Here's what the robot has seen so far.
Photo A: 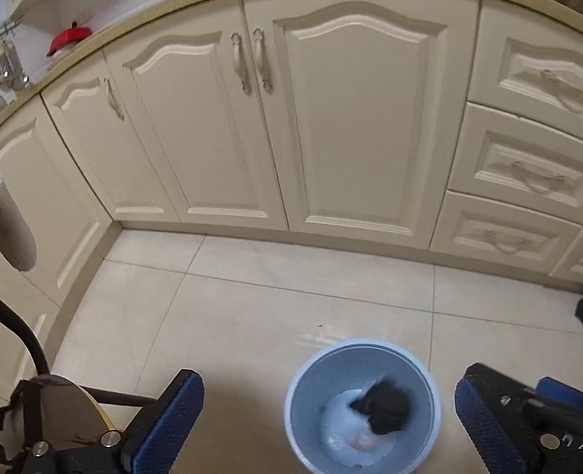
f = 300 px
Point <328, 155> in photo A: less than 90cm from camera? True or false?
true

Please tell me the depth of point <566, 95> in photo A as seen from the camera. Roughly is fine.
30cm

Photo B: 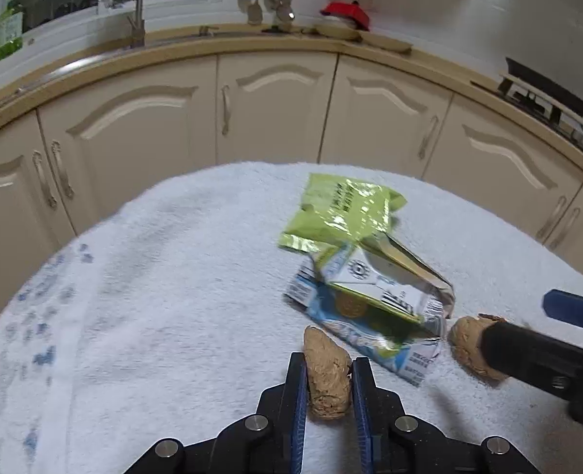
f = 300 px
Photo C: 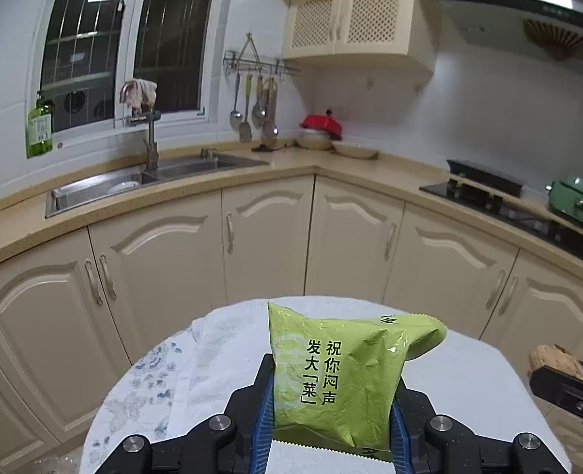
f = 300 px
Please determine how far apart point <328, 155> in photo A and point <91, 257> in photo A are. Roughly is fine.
83cm

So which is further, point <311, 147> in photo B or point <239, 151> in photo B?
point <311, 147> in photo B

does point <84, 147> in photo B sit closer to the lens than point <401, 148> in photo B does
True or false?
true

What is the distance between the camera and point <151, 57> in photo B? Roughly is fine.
44cm

